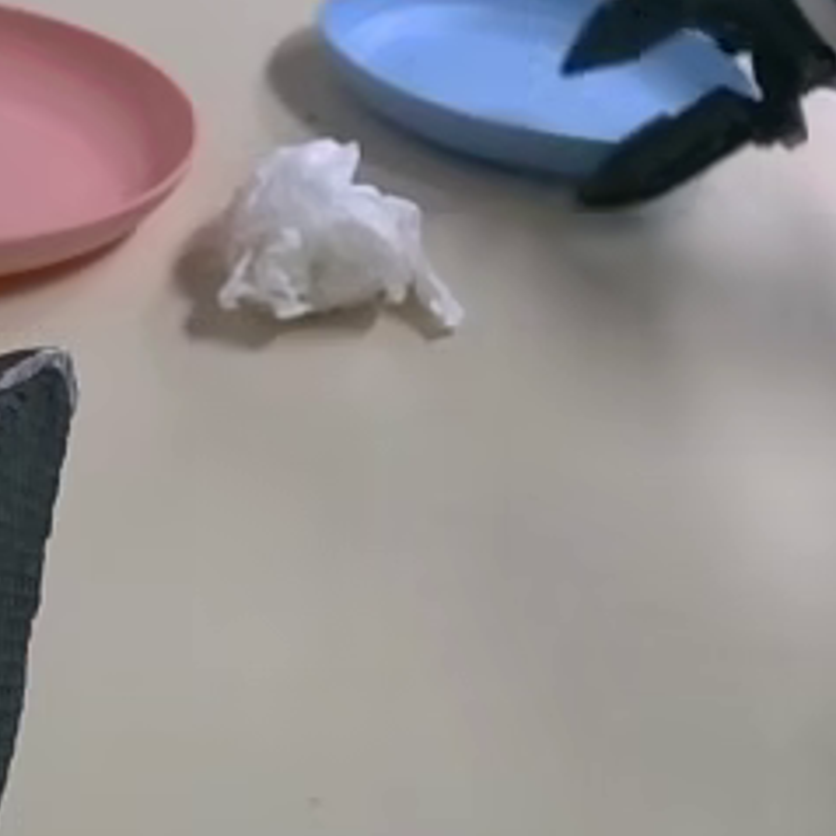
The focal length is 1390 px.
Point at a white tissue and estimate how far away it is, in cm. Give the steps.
Pixel: (320, 243)
Endpoints: (226, 225), (421, 238)
Apparent size = √((421 − 226)² + (238 − 225)²) = 195 px
Real size ≈ 6.0 cm
Depth = focal length × real size / apparent size = 1390 × 6.0 / 195 = 42.8 cm
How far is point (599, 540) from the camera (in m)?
0.35
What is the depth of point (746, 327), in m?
0.47
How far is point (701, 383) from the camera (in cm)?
42.7
